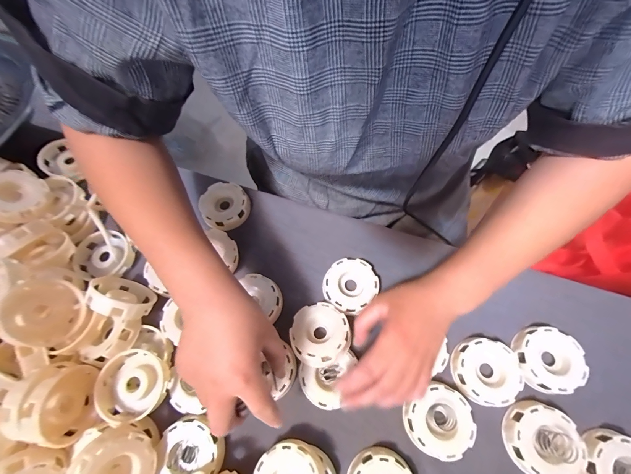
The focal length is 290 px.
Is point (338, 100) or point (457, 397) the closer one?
point (338, 100)

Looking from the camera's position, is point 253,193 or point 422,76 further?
point 253,193

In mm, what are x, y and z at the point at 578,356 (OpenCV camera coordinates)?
(280, 127, 306)

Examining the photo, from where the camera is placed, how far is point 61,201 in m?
0.399

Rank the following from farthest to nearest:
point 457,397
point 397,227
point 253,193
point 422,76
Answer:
point 397,227
point 253,193
point 457,397
point 422,76

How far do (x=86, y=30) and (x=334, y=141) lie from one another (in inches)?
7.07

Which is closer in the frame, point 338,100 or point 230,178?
point 338,100

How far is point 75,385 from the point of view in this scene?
0.967ft

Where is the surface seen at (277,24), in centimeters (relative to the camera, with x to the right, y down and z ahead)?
(-2.3, -13.1, 17.7)

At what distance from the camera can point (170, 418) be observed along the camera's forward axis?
31.8cm

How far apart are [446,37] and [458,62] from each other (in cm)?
1.7

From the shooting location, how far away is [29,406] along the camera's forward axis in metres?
0.252

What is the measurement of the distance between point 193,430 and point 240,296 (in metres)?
0.164

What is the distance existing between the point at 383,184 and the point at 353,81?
0.210 metres

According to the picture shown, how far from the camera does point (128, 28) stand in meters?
0.183

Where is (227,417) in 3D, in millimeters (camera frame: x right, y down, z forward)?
(-68, 140, 223)

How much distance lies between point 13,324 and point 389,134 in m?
0.401

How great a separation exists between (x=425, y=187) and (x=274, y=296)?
0.277 metres

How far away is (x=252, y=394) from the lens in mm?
220

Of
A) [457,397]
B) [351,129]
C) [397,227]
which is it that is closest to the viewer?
[351,129]

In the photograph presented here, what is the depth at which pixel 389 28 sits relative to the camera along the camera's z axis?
17.4cm

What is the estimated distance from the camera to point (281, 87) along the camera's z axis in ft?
0.701

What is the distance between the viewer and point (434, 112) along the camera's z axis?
8.92 inches
